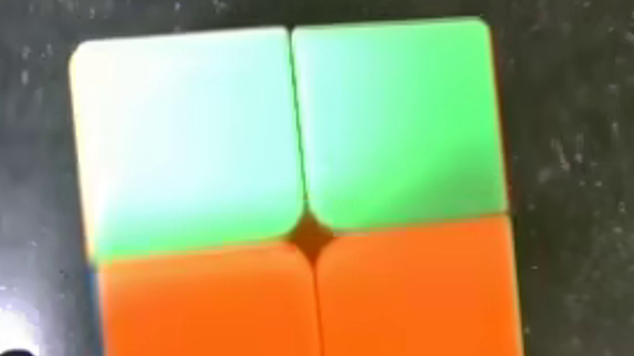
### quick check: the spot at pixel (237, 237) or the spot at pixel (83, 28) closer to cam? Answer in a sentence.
Looking at the spot at pixel (237, 237) and the spot at pixel (83, 28), the camera sits closer to the spot at pixel (237, 237).

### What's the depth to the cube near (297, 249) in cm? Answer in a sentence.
The range from the camera to the cube near (297, 249) is 9.5 cm.

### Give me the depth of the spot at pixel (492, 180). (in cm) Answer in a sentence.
The distance between the lens and the spot at pixel (492, 180) is 9.7 cm.

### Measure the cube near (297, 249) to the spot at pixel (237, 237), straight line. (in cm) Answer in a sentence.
distance from the cube near (297, 249) to the spot at pixel (237, 237) is roughly 0.7 cm

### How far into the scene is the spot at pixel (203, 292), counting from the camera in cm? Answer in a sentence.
The spot at pixel (203, 292) appears at a camera distance of 9.4 cm.

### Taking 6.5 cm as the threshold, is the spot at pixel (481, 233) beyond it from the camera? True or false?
true

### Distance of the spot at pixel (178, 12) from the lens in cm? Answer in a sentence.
From where the picture was taken, the spot at pixel (178, 12) is about 14.0 cm away.

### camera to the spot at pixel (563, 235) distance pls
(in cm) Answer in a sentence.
The spot at pixel (563, 235) is at a depth of 14.7 cm.

